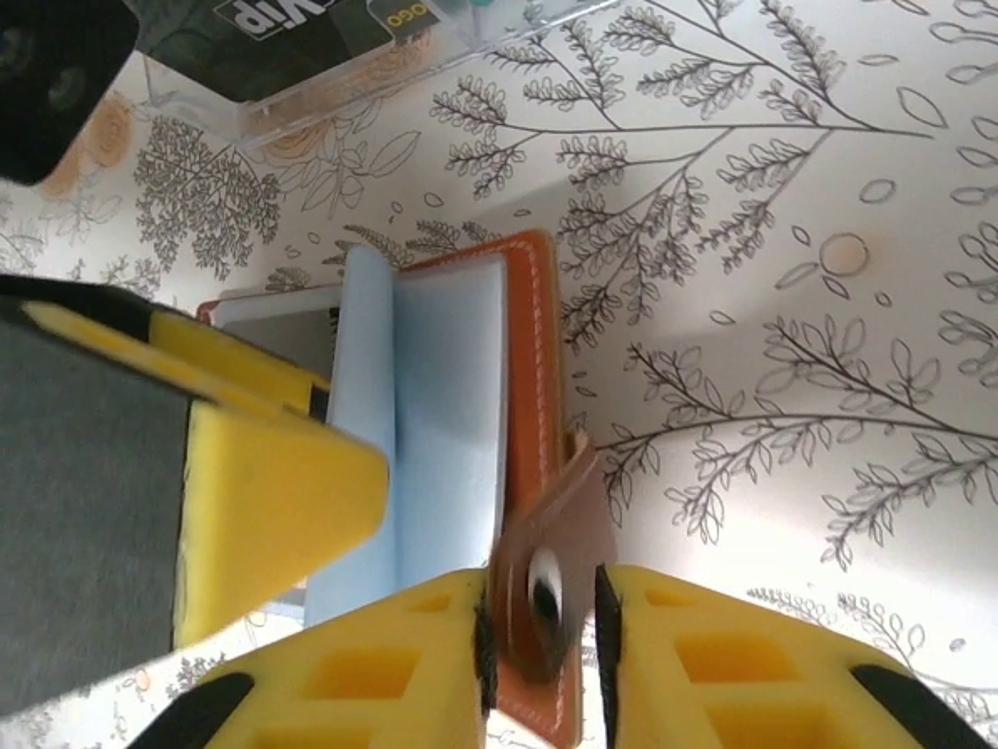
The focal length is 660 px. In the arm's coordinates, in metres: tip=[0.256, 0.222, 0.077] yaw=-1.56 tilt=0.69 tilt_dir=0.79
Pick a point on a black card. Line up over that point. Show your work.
Black card: pixel (269, 22)
Going straight down, the gripper lands at: (548, 596)
Error right in the image ≈ -0.103 m
Error up in the image ≈ 0.129 m
Image right, in the arm's axes = (cos(yaw), sin(yaw)) = (cos(-1.56), sin(-1.56)) = (0.011, -1.000)
Image up, in the arm's axes = (-sin(yaw), cos(yaw)) = (1.000, 0.011)
Move = error right * image right + error up * image up = -0.103 * (0.011, -1.000) + 0.129 * (1.000, 0.011) = (0.128, 0.104) m
New position = tip + move = (0.256, 0.222) + (0.128, 0.104) = (0.384, 0.326) m
Length of the move = sqrt(0.128^2 + 0.104^2) = 0.165 m
Already lined up (within 0.02 m)? 0.165 >= 0.02, so no
